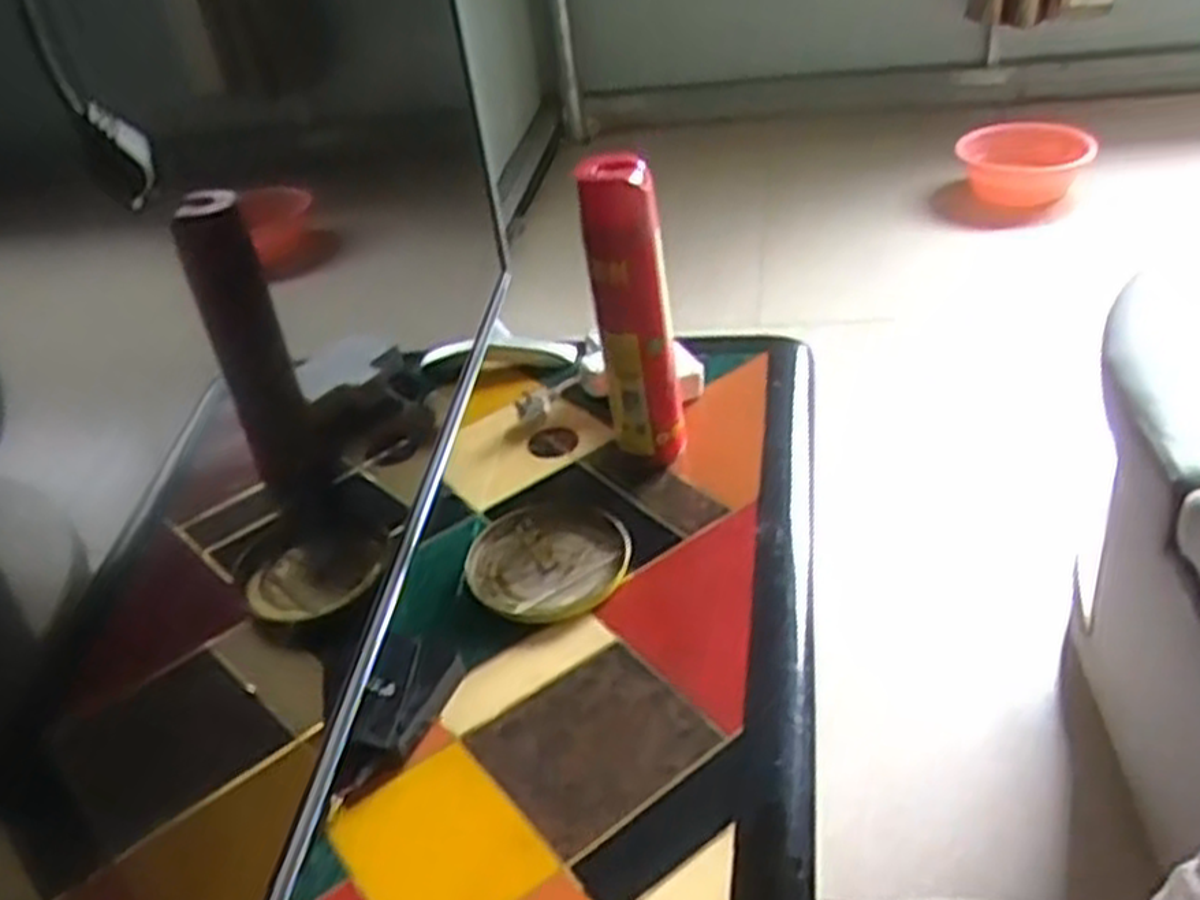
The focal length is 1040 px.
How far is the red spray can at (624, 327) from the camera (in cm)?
91.5
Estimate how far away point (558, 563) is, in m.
0.88
